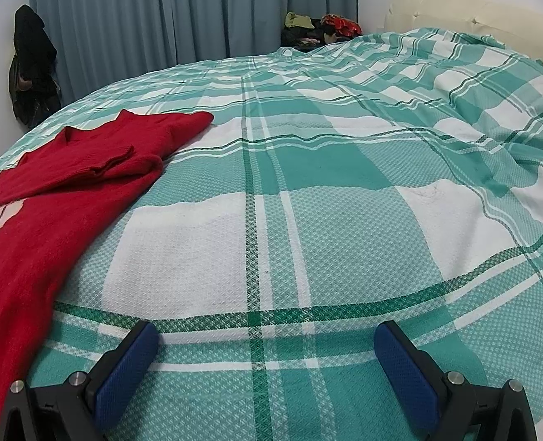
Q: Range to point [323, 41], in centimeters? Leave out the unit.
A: 177.6
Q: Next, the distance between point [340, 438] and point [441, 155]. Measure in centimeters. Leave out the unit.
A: 23.9
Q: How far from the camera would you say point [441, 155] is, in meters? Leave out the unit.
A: 0.199
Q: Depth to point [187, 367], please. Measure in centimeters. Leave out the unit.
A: 7.9
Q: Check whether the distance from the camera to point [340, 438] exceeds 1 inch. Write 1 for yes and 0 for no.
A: 1
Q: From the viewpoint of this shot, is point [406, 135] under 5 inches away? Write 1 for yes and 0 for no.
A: 0
